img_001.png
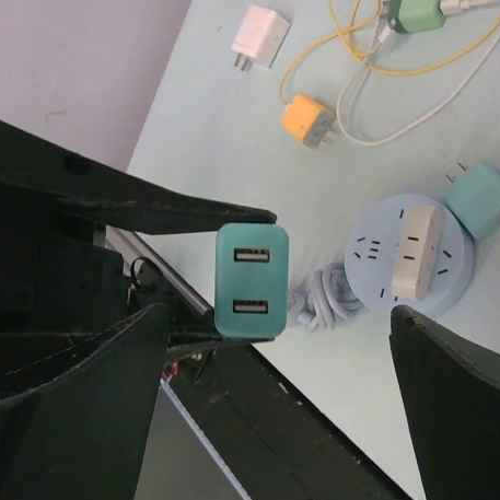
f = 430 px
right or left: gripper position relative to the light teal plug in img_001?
Left.

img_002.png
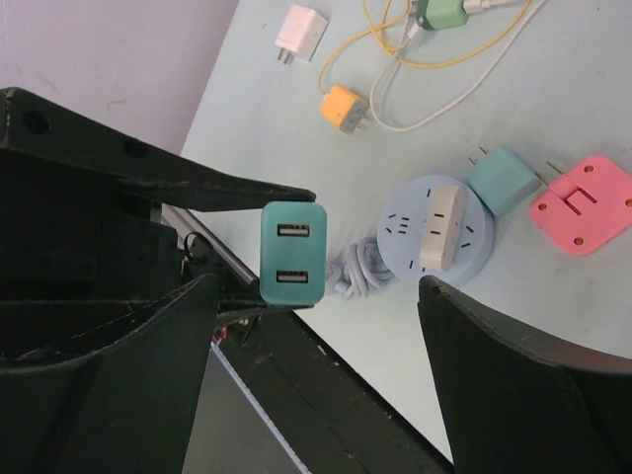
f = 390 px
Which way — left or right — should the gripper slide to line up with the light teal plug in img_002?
Right.

